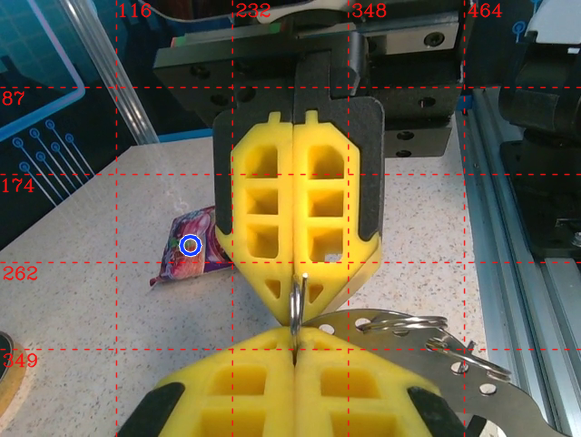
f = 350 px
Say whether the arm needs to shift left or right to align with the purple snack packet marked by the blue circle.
Left
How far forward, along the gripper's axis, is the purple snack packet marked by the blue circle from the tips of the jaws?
273 millimetres
